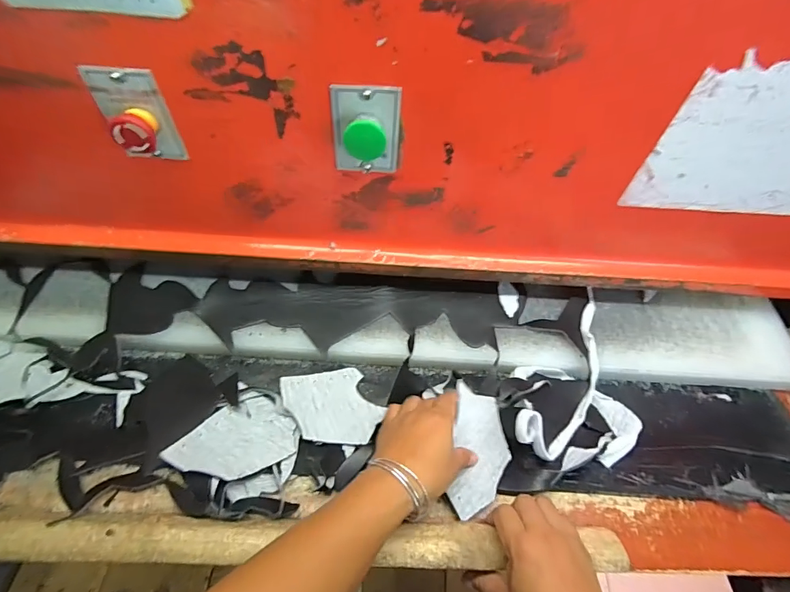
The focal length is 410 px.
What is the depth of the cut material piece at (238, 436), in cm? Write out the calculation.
Edge pixels: (175, 468), (279, 400)
True size ≈ 14.1 cm
Size in pixels = √((279 − 175)² + (468 − 400)²) = 124 px
Distance from the camera = focal length × true size / size in pixels = 410 × 14.1 / 124 = 46.6 cm
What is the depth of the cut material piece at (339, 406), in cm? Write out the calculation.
Edge pixels: (283, 406), (384, 407)
True size ≈ 12.3 cm
Size in pixels = √((384 − 283)² + (407 − 406)²) = 101 px
Distance from the camera = focal length × true size / size in pixels = 410 × 12.3 / 101 = 49.9 cm
